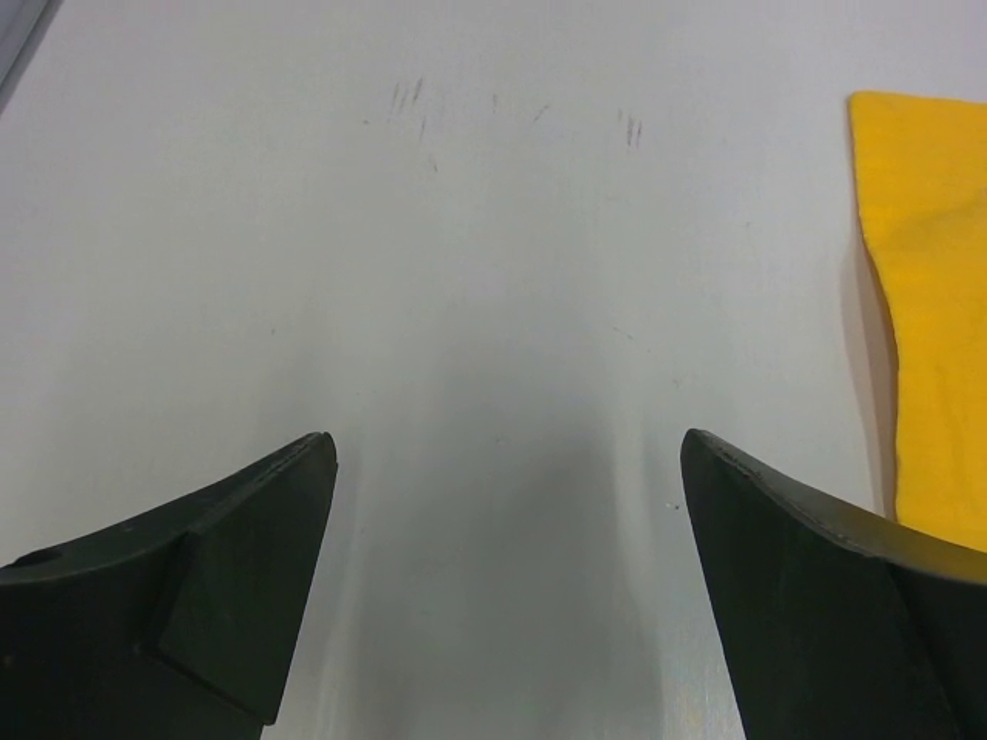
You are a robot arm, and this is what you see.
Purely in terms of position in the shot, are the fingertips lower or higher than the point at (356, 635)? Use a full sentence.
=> In the shot, the fingertips appear higher than the point at (356, 635).
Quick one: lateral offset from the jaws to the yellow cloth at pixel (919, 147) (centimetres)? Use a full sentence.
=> The side offset from the fingertips to the yellow cloth at pixel (919, 147) works out to 15.9cm to the right.
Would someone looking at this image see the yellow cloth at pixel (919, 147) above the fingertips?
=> Yes.
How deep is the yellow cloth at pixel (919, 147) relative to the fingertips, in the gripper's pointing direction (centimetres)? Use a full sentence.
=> The remaining forward travel before the fingers are even with the yellow cloth at pixel (919, 147) is 13.4cm.
